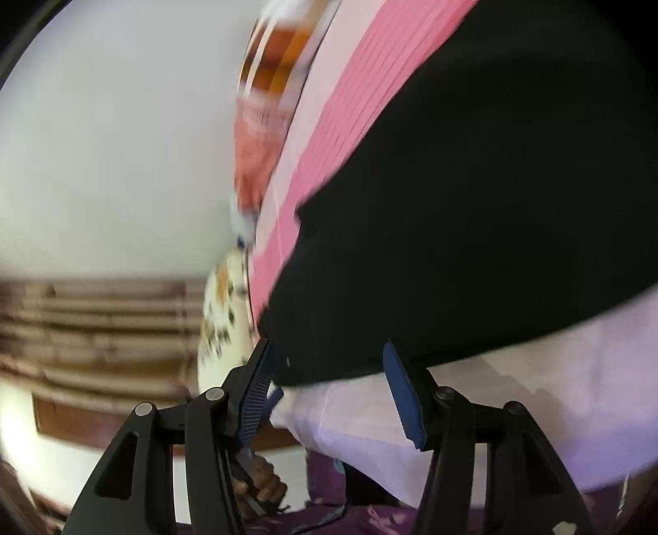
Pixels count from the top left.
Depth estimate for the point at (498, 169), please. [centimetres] I'd say 11.2 cm.
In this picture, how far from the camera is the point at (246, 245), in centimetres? It's about 88.7 cm away.
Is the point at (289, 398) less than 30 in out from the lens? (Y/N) Y
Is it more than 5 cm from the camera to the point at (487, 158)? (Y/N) Y
